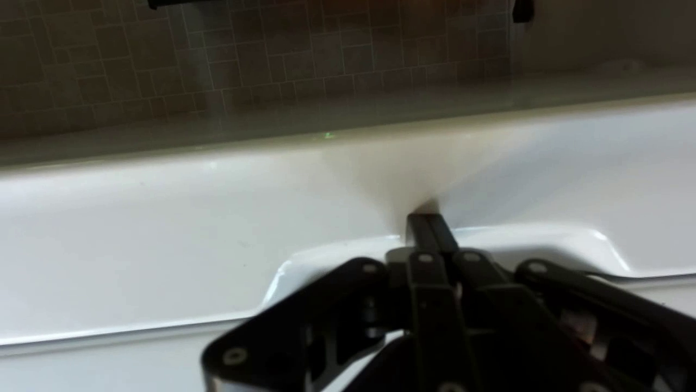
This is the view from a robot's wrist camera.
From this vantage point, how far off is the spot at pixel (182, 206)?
About 165 millimeters.

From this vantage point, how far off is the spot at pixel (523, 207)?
About 168 millimeters.

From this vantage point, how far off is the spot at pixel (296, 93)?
About 1068 millimeters.

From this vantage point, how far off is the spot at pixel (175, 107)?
About 1073 millimeters.

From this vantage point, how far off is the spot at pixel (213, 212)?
About 166 millimeters.

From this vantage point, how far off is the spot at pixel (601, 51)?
About 627 millimeters.

